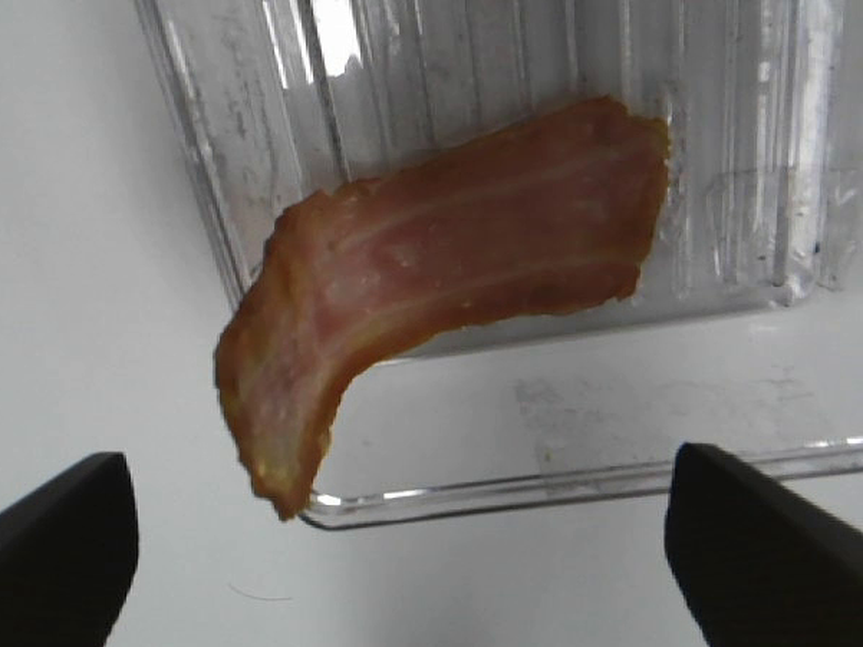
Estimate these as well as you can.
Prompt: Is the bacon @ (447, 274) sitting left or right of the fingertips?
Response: right

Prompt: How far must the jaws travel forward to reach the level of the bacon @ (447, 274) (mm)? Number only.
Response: 58

